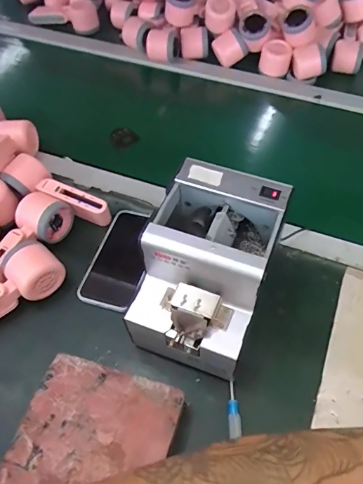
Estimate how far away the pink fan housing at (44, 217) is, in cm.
54.1
